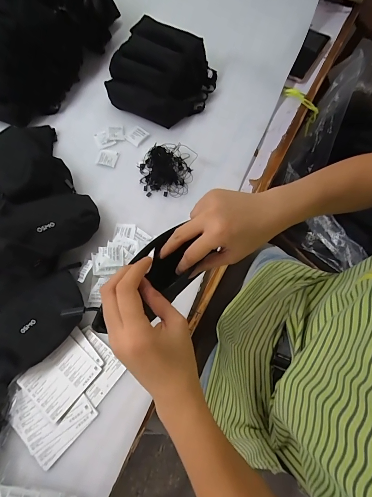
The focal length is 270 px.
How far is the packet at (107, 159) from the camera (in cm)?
54.8
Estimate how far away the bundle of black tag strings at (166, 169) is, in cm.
52.1
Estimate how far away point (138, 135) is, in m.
0.562
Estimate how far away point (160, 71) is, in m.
0.521
